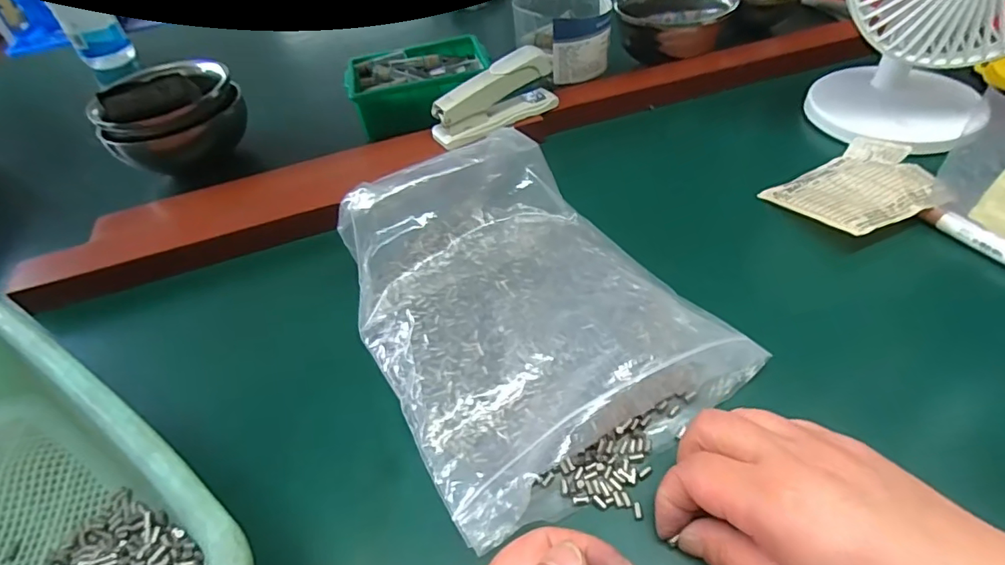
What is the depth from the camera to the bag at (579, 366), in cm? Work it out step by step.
Opposite edges: (455, 151), (632, 507)
Real size across the line of sight ≈ 24.8 cm
Size in pixels = √((632 - 455)² + (507 - 151)²) = 398 px
Focal length ≈ 520 px
Depth = focal length × real size / size in pixels = 520 × 24.8 / 398 = 32.4 cm
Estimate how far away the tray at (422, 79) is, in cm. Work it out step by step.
Opposite edges: (348, 96), (491, 60)
Real size across the line of sight ≈ 15.8 cm
Size in pixels = √((491 - 348)² + (96 - 60)²) = 147 px
Depth = focal length × real size / size in pixels = 520 × 15.8 / 147 = 55.9 cm
